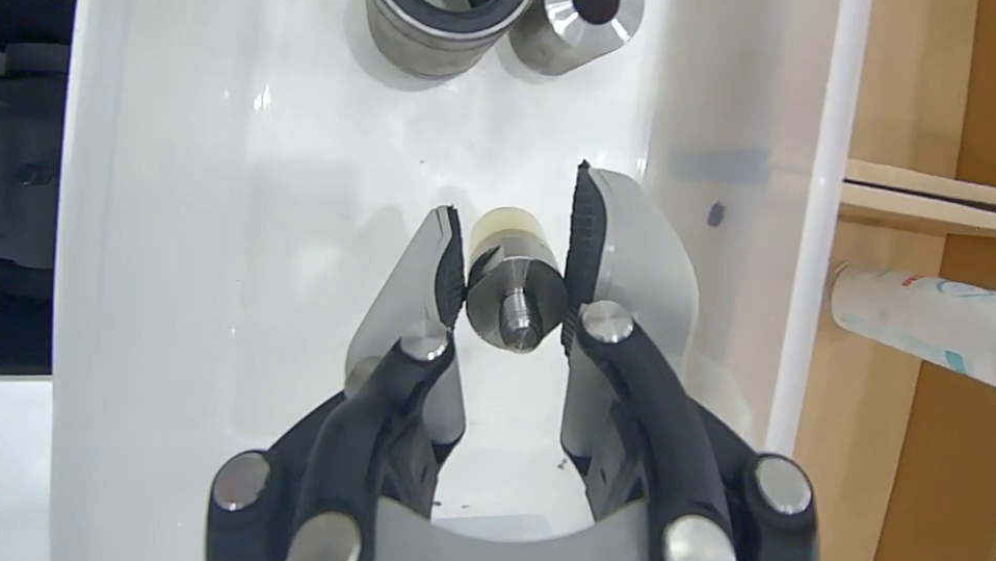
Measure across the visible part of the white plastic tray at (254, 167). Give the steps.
Actual size ≈ 19.9 cm
Edges: (64, 164), (836, 201)
Apparent size = √((836 − 64)² + (201 − 164)²) = 773 px
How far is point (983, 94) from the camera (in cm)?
28.5
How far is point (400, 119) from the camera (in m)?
0.208
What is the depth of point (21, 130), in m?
0.421
